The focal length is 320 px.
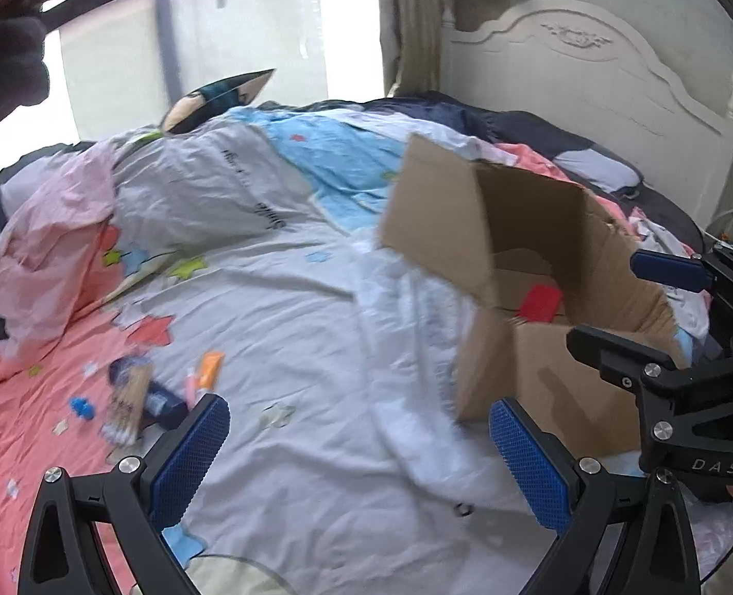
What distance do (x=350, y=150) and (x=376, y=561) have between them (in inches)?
27.58

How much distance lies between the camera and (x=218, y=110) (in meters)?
0.715

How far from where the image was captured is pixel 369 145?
0.662 m

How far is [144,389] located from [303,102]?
4.720 feet

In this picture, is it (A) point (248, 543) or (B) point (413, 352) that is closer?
(A) point (248, 543)

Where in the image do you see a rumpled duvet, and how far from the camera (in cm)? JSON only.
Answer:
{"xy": [289, 316], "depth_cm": 38.1}

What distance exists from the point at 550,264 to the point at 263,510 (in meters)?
0.471

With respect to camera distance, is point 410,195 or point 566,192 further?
point 566,192

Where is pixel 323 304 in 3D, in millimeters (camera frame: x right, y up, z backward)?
(-53, -9, -395)

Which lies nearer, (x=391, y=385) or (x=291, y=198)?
(x=391, y=385)

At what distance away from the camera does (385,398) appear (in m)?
0.265

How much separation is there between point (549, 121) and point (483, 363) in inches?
53.93

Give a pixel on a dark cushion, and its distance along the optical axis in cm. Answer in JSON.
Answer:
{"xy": [219, 100], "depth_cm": 70.2}

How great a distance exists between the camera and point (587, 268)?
0.323 meters

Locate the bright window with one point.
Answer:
(248,33)

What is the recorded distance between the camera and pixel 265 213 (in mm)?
521

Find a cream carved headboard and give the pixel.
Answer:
[593,69]

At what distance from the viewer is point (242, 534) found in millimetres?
200

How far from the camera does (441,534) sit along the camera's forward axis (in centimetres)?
20.4

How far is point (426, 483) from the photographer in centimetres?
20.3

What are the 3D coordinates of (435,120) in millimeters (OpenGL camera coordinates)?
(192, 492, -772)
